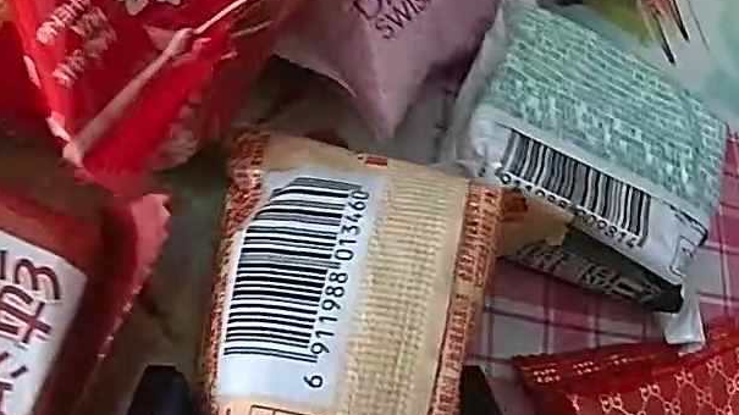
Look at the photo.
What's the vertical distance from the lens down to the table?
13.6 centimeters
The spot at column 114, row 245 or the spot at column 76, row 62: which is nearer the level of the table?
The spot at column 114, row 245
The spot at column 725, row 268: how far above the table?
0.0 centimeters
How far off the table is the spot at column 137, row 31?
4.2 centimeters
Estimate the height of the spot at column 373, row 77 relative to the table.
2.4 centimeters
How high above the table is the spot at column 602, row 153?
2.5 centimeters
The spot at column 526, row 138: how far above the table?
2.4 centimeters
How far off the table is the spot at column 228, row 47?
3.8 centimeters
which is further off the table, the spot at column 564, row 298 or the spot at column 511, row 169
The spot at column 511, row 169
